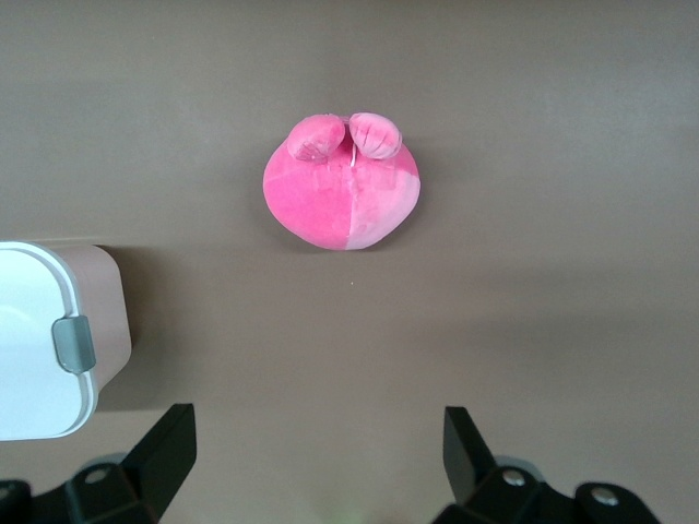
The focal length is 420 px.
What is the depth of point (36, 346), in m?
0.459
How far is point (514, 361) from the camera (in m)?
0.623
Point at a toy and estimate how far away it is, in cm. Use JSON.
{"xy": [341, 186], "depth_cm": 45.2}
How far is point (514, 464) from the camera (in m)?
0.657
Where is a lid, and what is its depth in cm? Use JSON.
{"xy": [47, 354], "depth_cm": 46.1}
